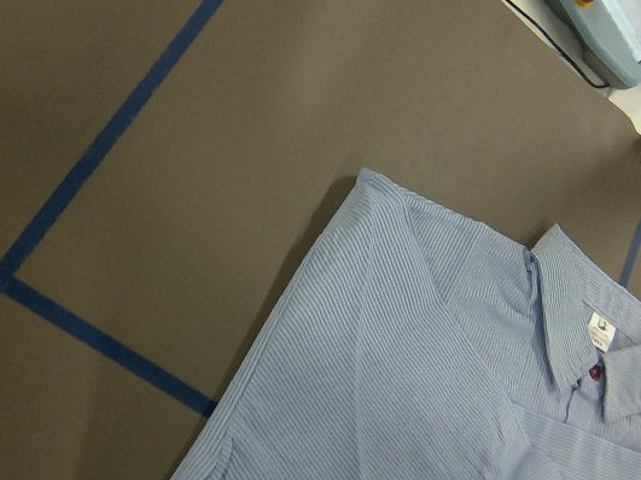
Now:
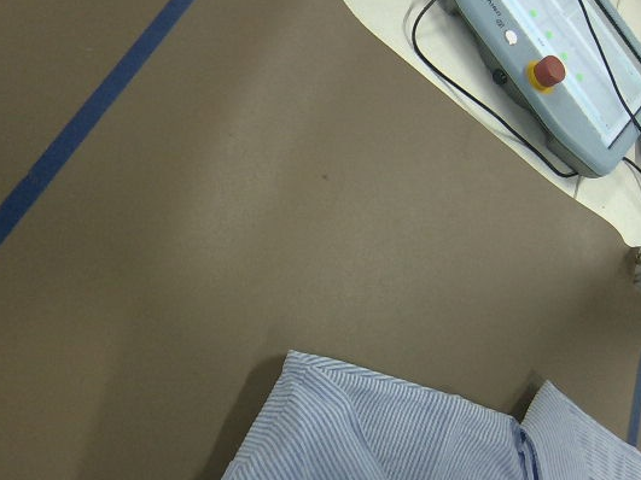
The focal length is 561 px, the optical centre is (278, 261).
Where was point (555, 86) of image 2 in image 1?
[594, 1]
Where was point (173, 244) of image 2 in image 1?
[282, 85]
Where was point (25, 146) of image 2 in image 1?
[184, 4]
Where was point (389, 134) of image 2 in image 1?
[445, 21]
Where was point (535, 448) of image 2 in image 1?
[541, 270]
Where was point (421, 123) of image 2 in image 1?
[472, 15]
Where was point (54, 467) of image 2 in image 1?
[206, 220]
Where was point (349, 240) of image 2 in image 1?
[408, 99]
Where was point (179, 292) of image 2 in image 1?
[285, 119]
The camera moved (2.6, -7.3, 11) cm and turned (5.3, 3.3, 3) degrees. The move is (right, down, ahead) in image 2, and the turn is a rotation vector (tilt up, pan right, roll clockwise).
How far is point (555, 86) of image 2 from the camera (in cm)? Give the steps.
Match in image 1: (594, 1)
Lens distortion: small
Corrected for the turn = (594, 1) rotated by (-5.3, -3.3, -3) degrees = (530, 54)
Disparity in y = 54 - 86 = -32 px
Pixels from centre = 54 - 261 = -207 px
Depth = (focal length * move down - pixels from centre * move ahead) / disparity = (561 * (-7.3) - (-207) * 11) / (-32) = (-4095.3 - (-2277)) / (-32) = -1818.3 / (-32) = 56.8 cm
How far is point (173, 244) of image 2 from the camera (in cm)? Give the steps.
Match in image 1: (282, 85)
Lens distortion: small
Corrected for the turn = (282, 85) rotated by (-5.3, -3.3, -3) degrees = (242, 141)
Disparity in y = 141 - 244 = -103 px
Pixels from centre = 141 - 261 = -120 px
Depth = (focal length * move down - pixels from centre * move ahead) / disparity = (561 * (-7.3) - (-120) * 11) / (-103) = (-4095.3 - (-1320)) / (-103) = -2775.3 / (-103) = 26.9 cm
